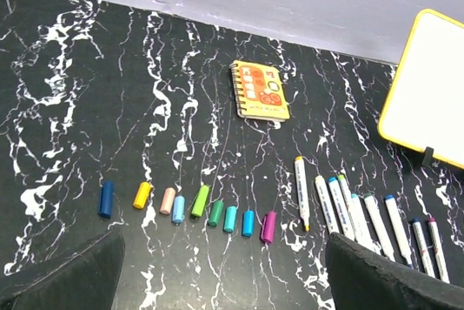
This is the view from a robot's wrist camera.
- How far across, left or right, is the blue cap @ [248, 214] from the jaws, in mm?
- Right 28 mm
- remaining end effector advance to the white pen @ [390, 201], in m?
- 0.245 m
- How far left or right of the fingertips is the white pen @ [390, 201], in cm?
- Right 24.7 cm
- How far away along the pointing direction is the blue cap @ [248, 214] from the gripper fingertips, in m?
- 0.180 m
